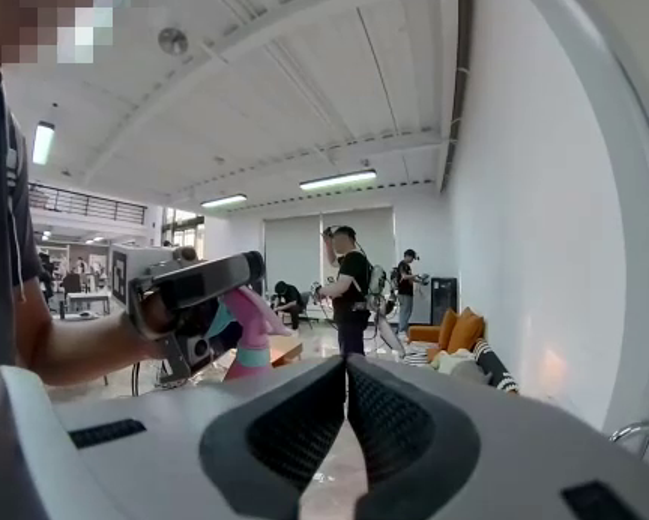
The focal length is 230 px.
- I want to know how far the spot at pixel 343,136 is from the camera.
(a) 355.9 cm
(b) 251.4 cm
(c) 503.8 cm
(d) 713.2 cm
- b
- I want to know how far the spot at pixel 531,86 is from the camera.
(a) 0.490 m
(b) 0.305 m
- a
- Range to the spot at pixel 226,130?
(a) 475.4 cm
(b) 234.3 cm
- b
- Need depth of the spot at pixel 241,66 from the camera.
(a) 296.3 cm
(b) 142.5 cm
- b
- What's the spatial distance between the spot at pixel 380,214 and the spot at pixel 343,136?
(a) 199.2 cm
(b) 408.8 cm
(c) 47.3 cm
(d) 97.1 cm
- a
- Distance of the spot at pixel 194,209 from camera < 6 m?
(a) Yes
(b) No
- a
